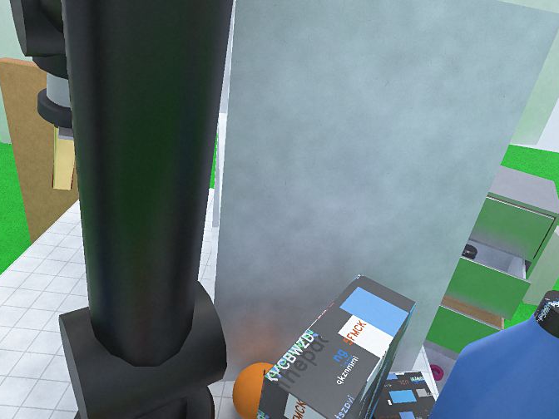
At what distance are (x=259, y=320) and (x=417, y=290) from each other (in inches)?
7.73

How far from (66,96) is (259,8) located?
33.1 centimetres

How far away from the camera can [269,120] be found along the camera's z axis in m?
0.360

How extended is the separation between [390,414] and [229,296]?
0.242 metres

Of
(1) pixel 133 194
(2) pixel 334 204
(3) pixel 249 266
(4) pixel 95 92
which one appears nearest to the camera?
(4) pixel 95 92

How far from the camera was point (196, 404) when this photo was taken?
0.460m

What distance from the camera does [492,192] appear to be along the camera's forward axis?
1202 mm

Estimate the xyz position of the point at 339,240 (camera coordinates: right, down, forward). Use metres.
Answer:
(0.066, 0.034, 0.438)

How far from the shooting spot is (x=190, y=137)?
23.4cm

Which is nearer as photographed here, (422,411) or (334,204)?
(334,204)

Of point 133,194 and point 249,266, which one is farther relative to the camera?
point 249,266

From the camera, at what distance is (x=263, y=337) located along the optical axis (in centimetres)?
49.8

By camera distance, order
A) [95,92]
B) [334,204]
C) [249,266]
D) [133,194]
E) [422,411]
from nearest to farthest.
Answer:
[95,92]
[133,194]
[334,204]
[249,266]
[422,411]

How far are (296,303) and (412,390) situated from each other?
19.7cm

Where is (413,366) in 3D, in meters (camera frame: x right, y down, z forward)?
(0.197, 0.230, 0.583)

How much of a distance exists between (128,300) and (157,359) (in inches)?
3.02

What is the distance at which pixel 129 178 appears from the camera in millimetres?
235

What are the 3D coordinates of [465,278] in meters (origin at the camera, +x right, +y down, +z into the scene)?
(0.574, 0.213, 1.217)

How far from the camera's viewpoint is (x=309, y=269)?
1.485 ft

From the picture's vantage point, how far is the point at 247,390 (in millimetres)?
460

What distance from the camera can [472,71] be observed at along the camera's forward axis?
35.8 cm

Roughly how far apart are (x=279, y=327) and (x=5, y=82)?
129.5 cm
